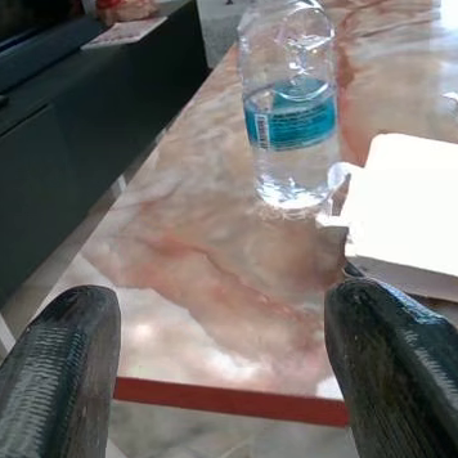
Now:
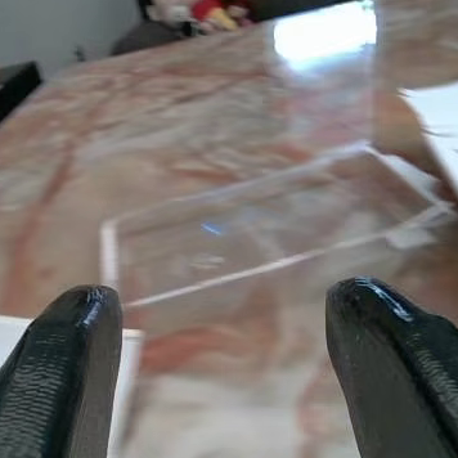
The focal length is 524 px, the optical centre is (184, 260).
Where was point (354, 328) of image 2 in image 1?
on the gripper
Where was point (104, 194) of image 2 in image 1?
[407, 82]
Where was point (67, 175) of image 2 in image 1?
[352, 68]
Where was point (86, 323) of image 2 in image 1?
on the gripper
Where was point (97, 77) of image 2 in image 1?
out of view
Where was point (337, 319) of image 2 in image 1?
on the gripper
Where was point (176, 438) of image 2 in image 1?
out of view
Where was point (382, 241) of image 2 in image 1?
out of view
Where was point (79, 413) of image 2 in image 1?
on the gripper
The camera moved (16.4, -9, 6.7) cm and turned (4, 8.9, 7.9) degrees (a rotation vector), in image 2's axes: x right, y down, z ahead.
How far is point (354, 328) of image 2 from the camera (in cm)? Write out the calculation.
Same point in image 1: it moves with the camera, so can't triangulate
Estimated depth ≈ 9.1 cm
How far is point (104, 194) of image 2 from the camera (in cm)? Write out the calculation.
Same point in image 1: (407, 82)
Lens distortion: small
With the camera's turn undone = (407, 82) rotated by (-4, -8.9, -7.9) degrees = (291, 108)
Shift in x = 291 - 104 = 187 px
Pixels from centre = 291 - 184 = 107 px
Depth = (focal length × move right - pixels from centre × move ahead) / shift = (524 × 16.4 - 107 × 6.7) / 187 = (8593.6 - 716.9) / 187 = 7876.7 / 187 = 42.1 cm
